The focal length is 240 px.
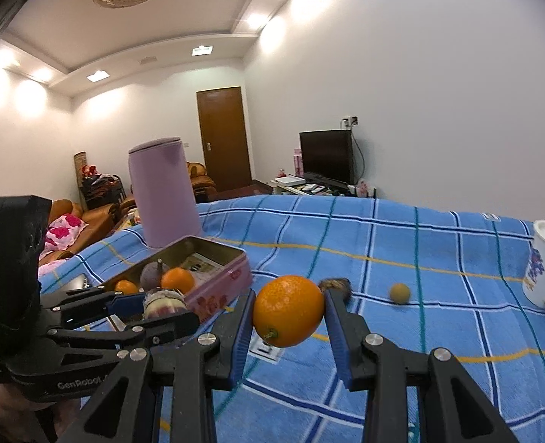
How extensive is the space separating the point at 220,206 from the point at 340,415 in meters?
0.496

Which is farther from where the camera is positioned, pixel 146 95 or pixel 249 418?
pixel 146 95

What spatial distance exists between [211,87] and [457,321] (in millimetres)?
4766

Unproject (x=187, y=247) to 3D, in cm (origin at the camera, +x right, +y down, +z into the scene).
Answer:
(-15.2, 4.5, 39.5)

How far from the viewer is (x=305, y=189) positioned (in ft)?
6.961

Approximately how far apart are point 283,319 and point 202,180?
3709mm

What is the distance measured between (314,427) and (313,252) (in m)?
0.260

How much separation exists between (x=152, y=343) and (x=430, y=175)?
60.02 inches

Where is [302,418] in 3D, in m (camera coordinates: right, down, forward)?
(0.020, 0.148, 0.130)

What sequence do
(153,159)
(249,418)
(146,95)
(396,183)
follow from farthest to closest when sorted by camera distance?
(146,95) → (396,183) → (153,159) → (249,418)

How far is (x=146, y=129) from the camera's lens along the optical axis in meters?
3.653

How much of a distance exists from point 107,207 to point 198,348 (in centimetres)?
379.3

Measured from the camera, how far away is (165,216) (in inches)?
17.20

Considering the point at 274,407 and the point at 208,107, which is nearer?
the point at 274,407

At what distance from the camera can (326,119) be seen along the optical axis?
2041 millimetres

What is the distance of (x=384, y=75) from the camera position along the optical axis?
1.269 m

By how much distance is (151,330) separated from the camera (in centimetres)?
12.1

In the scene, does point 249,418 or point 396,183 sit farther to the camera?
point 396,183

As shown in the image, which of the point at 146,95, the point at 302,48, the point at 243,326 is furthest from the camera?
the point at 146,95

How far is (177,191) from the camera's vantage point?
1.454 ft

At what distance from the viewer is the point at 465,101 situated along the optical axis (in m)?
0.799

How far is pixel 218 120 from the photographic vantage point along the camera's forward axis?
4109 millimetres

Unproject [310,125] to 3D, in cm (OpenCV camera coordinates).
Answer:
(39.1, -102.7, 232.5)
